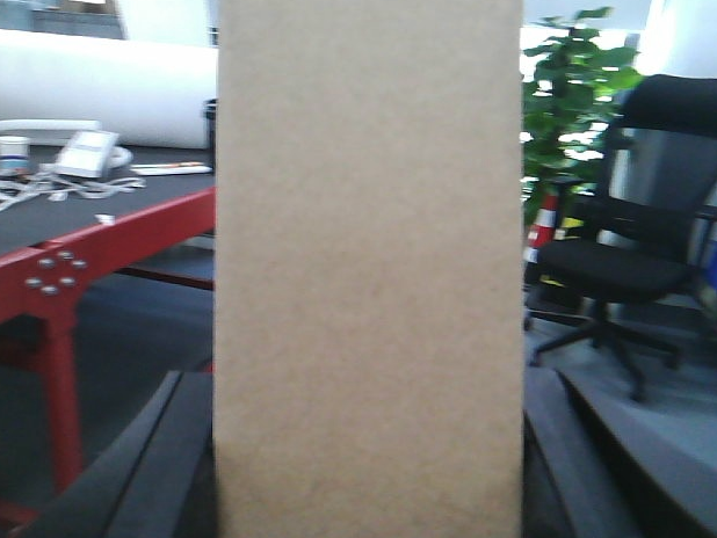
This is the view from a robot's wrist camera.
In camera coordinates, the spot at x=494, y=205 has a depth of 8.8 cm.
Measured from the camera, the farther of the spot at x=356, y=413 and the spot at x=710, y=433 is the spot at x=710, y=433.
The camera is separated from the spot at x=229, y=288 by 8.8 cm.
